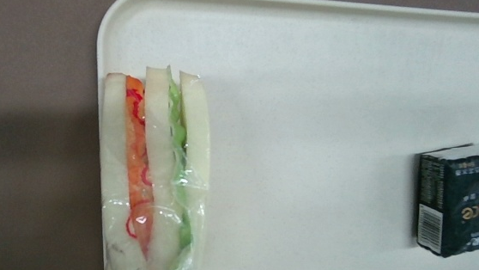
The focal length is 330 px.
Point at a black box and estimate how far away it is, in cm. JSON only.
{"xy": [448, 200], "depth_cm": 22.8}
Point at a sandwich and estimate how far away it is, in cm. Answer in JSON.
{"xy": [154, 193], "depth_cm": 12.1}
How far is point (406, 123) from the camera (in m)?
0.240
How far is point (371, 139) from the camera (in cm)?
23.8
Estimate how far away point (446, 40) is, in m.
0.234
